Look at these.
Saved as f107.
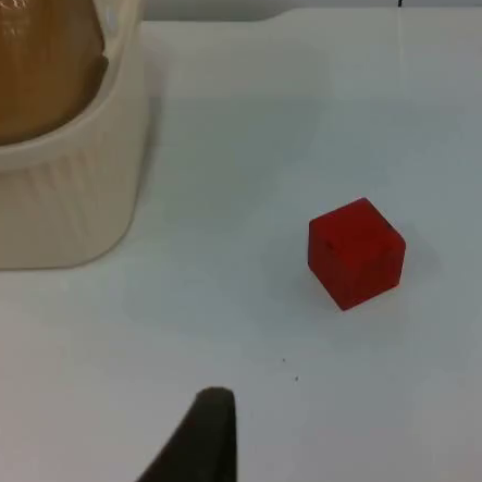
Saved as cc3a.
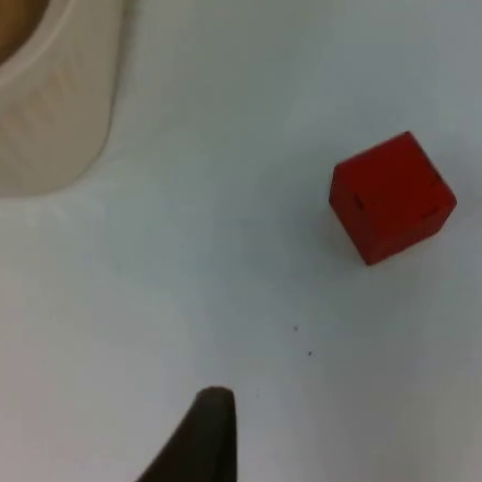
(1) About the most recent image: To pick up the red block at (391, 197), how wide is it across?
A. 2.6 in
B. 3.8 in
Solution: A. 2.6 in
